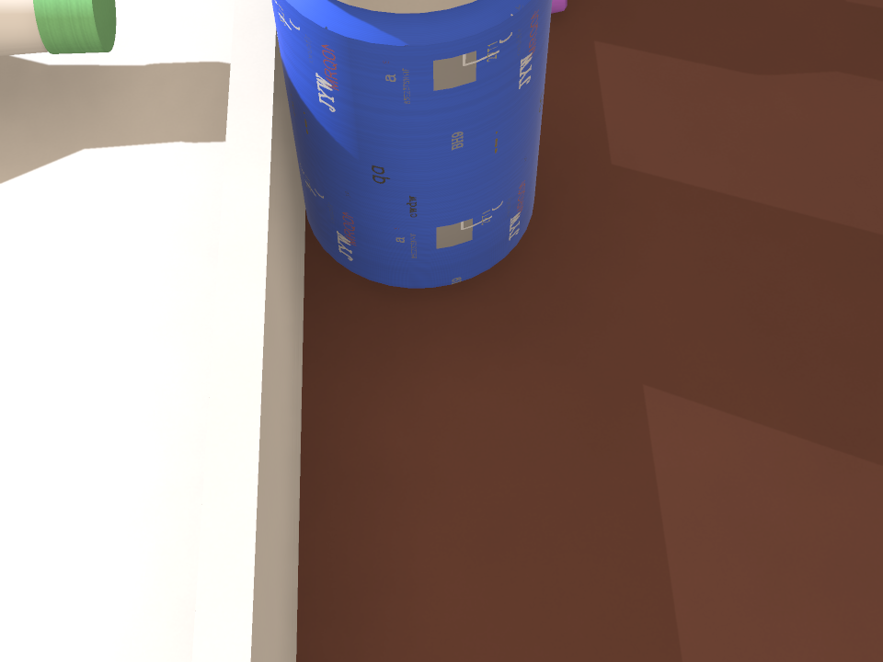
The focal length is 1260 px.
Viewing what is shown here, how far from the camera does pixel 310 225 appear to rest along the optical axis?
37.0 centimetres

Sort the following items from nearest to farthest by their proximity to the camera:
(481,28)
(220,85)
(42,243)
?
(481,28)
(42,243)
(220,85)

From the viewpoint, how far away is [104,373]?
34.8 centimetres

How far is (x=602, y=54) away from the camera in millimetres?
413

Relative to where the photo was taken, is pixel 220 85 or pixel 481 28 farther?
pixel 220 85

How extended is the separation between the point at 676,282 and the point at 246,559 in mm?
172

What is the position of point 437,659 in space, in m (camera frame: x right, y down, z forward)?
(-0.001, 0.080, 0.308)

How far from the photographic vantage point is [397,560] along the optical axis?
32.2 cm

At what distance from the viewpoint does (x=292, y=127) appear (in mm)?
349

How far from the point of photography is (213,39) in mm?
414

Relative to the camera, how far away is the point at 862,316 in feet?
1.179

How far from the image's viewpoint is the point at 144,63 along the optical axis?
0.409 metres

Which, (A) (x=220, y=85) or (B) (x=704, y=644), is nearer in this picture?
(B) (x=704, y=644)

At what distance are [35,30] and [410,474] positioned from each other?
173mm

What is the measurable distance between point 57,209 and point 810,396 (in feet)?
0.740

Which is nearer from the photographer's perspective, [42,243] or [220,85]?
[42,243]

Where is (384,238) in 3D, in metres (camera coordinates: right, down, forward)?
(-0.015, -0.025, 0.340)

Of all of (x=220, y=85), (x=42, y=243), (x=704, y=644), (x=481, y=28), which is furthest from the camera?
(x=220, y=85)

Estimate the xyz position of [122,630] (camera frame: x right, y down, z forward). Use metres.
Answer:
(-0.078, 0.074, 0.310)

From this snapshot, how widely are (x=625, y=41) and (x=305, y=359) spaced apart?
156mm

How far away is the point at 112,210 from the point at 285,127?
0.076 meters

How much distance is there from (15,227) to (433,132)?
145mm

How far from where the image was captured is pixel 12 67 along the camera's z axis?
0.408 meters
